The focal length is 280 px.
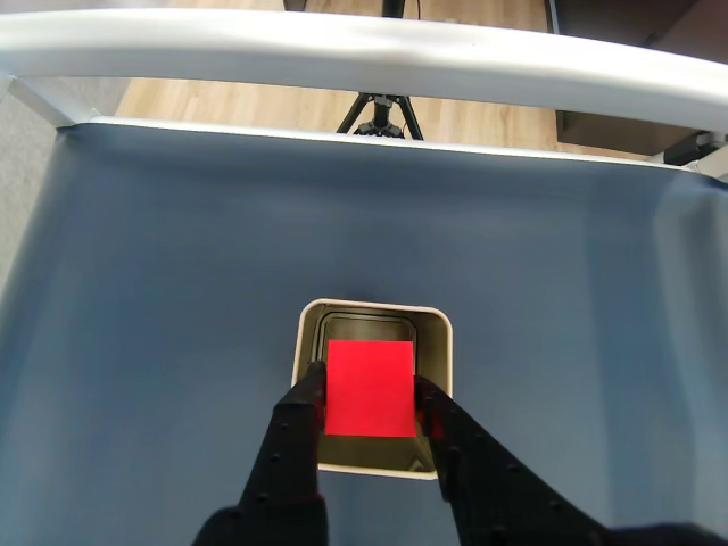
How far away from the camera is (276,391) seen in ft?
0.71

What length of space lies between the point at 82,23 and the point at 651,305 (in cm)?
44.3

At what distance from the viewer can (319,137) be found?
24.6 centimetres

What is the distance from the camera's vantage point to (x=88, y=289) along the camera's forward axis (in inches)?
8.77

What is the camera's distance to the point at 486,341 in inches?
9.18

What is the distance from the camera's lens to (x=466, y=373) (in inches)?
9.02

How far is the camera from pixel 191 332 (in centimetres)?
22.2

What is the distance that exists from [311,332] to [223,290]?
0.326ft

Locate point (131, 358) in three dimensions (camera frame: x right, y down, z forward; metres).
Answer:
(-0.174, 0.067, 0.217)

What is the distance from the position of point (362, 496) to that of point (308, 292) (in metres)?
0.16

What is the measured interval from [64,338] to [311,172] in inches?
9.29

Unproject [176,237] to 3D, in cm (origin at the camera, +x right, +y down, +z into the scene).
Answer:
(-14.8, -2.9, 23.1)

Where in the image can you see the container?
[444,340]

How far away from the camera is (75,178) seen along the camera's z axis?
0.769 feet

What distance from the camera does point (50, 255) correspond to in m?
0.22
